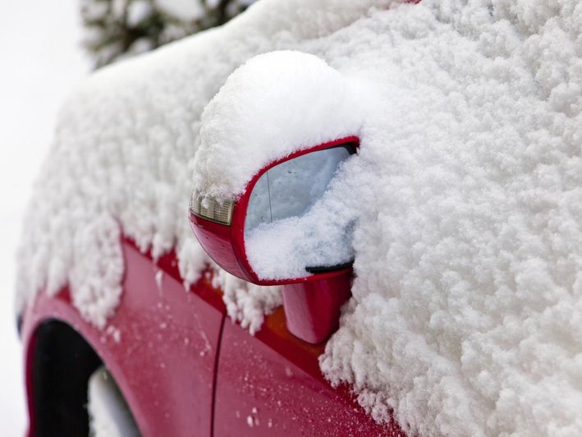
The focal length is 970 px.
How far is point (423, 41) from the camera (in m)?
1.153
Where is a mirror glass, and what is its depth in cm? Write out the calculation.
Location: (299, 217)
Edges: (276, 278), (325, 149)
Size in pixels = sqrt((325 - 276)^2 + (278 - 149)^2) = 138 px
Physical size ≈ 15.9 cm
Depth = focal length * physical size / size in pixels = 970 * 15.9 / 138 = 111.8 cm
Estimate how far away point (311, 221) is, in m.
1.130
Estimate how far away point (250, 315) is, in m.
1.276
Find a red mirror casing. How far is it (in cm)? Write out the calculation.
Location: (297, 292)
Edges: (233, 205), (333, 330)
Size in pixels = sqrt((333 - 233)^2 + (330 - 205)^2) = 160 px
Physical size ≈ 19.0 cm
Depth = focal length * physical size / size in pixels = 970 * 19.0 / 160 = 115.2 cm
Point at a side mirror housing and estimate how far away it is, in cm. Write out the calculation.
Location: (263, 215)
Edges: (264, 166), (310, 342)
Size in pixels = sqrt((310 - 264)^2 + (342 - 166)^2) = 182 px
Physical size ≈ 21.1 cm
Depth = focal length * physical size / size in pixels = 970 * 21.1 / 182 = 112.5 cm
